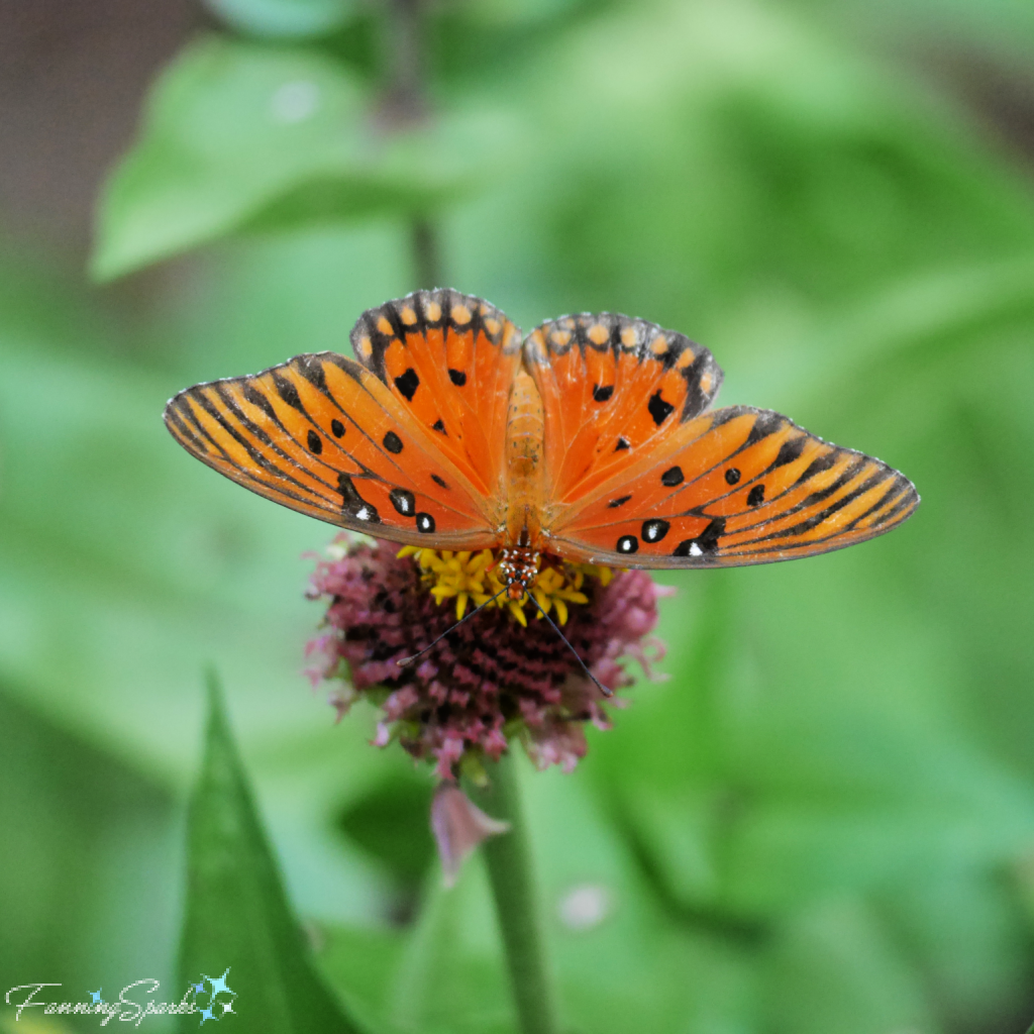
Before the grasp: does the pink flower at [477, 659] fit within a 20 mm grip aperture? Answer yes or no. no
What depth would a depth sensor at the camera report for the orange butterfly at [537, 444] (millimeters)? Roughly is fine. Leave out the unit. 177
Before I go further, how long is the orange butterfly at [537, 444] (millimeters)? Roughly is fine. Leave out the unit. 74
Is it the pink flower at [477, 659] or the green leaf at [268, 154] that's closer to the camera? pink flower
